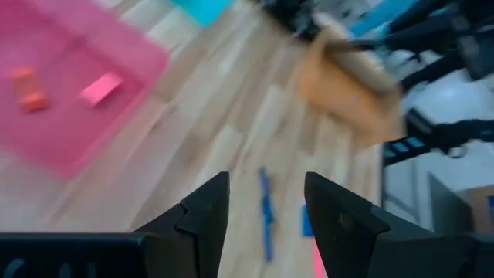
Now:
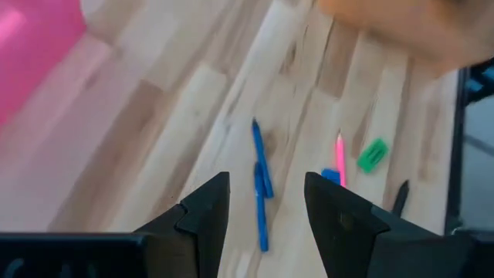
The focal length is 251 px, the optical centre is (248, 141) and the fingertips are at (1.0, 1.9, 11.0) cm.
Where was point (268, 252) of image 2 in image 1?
[271, 262]
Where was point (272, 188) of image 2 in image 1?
[273, 214]
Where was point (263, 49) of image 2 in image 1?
[264, 118]
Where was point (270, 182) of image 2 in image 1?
[272, 210]
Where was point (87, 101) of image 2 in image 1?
[152, 143]
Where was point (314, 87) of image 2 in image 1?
[296, 148]
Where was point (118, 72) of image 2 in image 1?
[173, 124]
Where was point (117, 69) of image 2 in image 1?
[171, 122]
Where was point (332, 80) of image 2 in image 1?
[307, 144]
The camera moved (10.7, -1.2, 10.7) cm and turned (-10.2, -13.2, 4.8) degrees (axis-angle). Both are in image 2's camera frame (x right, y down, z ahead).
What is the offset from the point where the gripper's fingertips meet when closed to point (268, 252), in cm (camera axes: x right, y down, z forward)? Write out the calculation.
Match in image 1: (271, 262)
Lens distortion: small
With the camera's turn undone = (271, 262) rotated by (10.2, 13.2, -4.8) degrees = (336, 211)
Disparity in x = 336 - 268 = 68 px
Pixels from centre = 336 - 248 = 88 px
Depth = (focal length * move right - pixels from centre * move ahead) / disparity = (251 * 10.7 - 88 * 10.7) / 68 = (2685.7 - 941.6) / 68 = 1744.1 / 68 = 25.6 cm
Right of the camera = (x - centre x) * depth / focal length = (268 - 248) * 25.6 / 251 = 2.0 cm
Down from the camera = (y - centre y) * depth / focal length = (252 - 141) * 25.6 / 251 = 11.3 cm
Offset = (right, down, depth) - fingertips = (2.0, 11.3, 25.6) - (1.0, 1.9, 11.0) = (1.0, 9.4, 14.6) cm
Between the fingers? no
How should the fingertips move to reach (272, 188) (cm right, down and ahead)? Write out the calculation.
Match in image 1: (273, 214)
Lens distortion: small
With the camera's turn undone = (273, 214) rotated by (10.2, 13.2, -4.8) degrees = (336, 165)
Disparity in x = 336 - 272 = 64 px
Pixels from centre = 336 - 248 = 88 px
Depth = (focal length * move right - pixels from centre * move ahead) / disparity = (251 * 10.7 - 88 * 10.7) / 64 = (2685.7 - 941.6) / 64 = 1744.1 / 64 = 27.3 cm
Right of the camera = (x - centre x) * depth / focal length = (272 - 248) * 27.3 / 251 = 2.6 cm
Down from the camera = (y - centre y) * depth / focal length = (188 - 141) * 27.3 / 251 = 5.1 cm
Offset = (right, down, depth) - fingertips = (2.6, 5.1, 27.3) - (1.0, 1.9, 11.0) = (1.6, 3.2, 16.3) cm
Between the fingers? no
